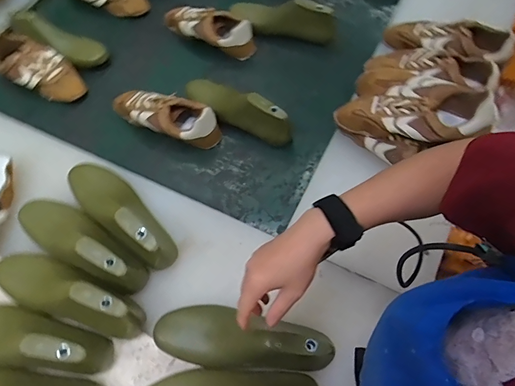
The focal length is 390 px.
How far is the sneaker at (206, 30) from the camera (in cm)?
91.4
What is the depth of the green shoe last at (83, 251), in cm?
61.2
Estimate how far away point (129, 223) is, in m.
0.60
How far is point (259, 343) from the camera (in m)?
0.50
